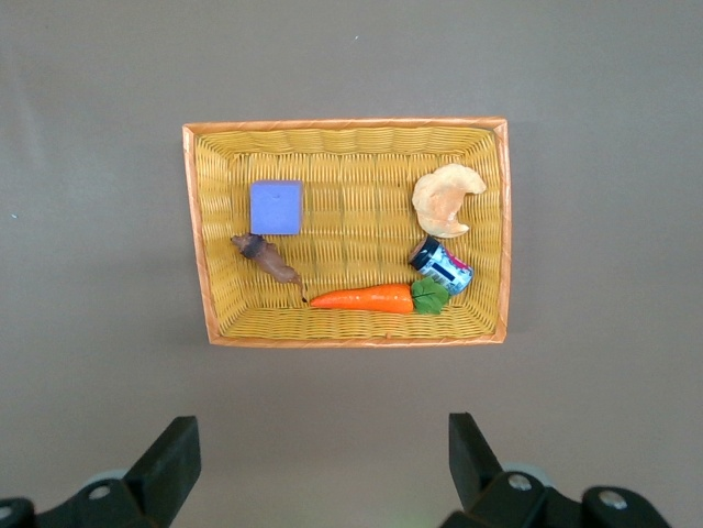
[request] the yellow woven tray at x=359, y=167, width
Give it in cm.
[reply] About 38.6 centimeters
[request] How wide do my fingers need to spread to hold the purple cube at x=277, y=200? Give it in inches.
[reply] About 2.5 inches
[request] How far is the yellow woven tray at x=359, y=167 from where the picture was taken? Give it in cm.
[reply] About 56.5 centimeters
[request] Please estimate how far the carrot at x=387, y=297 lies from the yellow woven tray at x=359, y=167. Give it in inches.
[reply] About 6.9 inches
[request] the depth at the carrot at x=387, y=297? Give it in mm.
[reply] About 569 millimeters
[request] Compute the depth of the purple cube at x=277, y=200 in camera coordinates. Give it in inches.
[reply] About 20.6 inches
